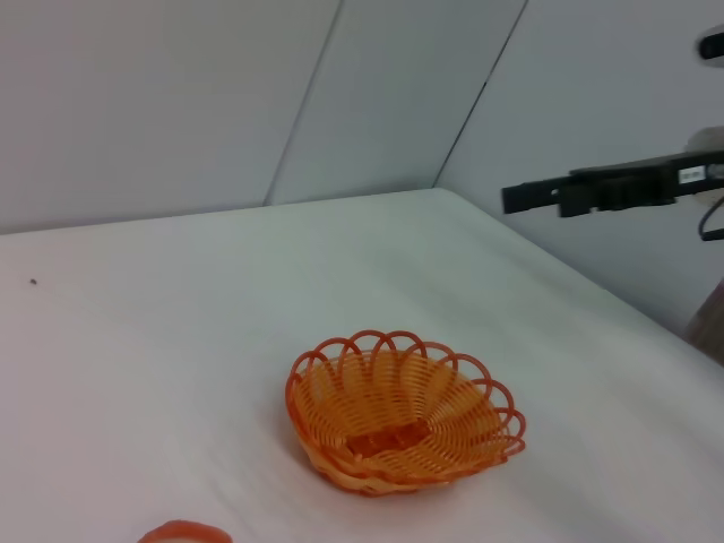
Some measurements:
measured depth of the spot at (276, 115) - 645 mm
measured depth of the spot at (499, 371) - 618 mm
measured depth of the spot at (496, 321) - 703 mm
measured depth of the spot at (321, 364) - 444 mm
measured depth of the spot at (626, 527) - 500 mm
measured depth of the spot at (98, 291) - 486 mm
